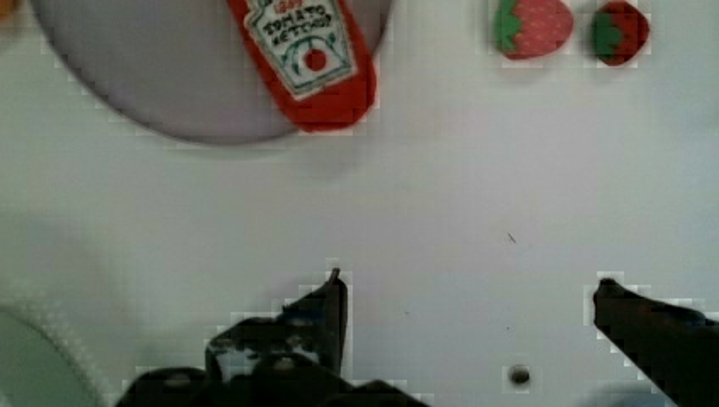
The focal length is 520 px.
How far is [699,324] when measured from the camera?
0.412 ft

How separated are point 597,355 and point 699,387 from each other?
10.13 inches

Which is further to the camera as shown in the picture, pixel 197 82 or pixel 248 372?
pixel 197 82

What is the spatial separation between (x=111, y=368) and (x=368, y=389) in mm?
327

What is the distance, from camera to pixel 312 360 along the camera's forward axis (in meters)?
0.10

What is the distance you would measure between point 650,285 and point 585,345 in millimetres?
59

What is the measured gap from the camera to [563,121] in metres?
0.34

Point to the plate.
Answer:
(153, 83)

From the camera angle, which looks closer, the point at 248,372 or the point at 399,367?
the point at 248,372

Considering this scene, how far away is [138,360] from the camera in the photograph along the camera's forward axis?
0.35 metres

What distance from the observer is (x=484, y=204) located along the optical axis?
347 mm

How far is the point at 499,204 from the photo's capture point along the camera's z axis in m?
0.35

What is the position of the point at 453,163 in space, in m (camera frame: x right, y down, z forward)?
(0.058, -0.023, 0.347)

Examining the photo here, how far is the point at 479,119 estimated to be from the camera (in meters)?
0.35

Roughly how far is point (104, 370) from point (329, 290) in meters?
0.28

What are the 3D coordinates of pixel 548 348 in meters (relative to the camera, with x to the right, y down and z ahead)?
(0.123, 0.101, 0.354)

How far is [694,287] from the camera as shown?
35.5 cm
